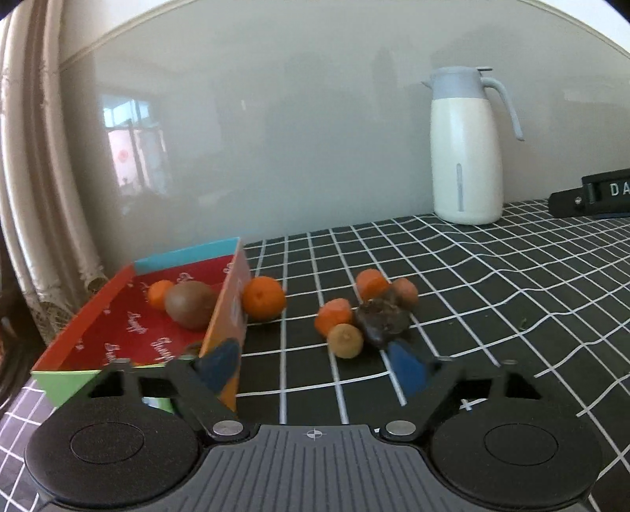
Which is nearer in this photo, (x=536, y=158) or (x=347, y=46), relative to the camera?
(x=347, y=46)

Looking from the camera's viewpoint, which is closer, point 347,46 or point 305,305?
point 305,305

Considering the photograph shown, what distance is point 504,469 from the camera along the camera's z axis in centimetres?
4.0

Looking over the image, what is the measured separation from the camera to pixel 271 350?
0.246 metres

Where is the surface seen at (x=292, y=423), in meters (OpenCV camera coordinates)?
(-0.014, 0.097, 0.172)

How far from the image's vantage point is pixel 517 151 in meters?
0.499

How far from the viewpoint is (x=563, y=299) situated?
219 mm

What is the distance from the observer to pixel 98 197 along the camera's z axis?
19.93 inches

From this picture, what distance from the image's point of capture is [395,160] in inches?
20.16

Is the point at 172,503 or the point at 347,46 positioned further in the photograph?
the point at 347,46

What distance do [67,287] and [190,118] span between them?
44.0 centimetres

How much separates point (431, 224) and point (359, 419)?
1.231ft

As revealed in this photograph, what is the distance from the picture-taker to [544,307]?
0.215m

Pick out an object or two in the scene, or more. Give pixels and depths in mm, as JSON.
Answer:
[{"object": "box", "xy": [228, 315], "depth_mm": 228}]

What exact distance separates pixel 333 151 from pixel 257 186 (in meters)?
0.154

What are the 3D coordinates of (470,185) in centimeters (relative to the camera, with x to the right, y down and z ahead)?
(24.7, -13.7, 40.8)

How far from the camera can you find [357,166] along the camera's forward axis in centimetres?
51.6

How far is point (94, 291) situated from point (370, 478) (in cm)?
68.2
